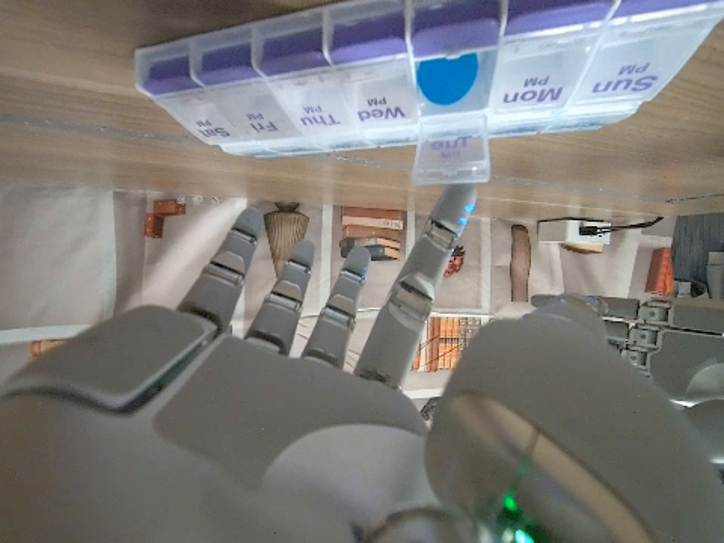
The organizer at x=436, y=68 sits 5.4 in from the camera.
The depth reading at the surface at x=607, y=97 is 5.7 in.
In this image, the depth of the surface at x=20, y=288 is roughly 17.5 in.
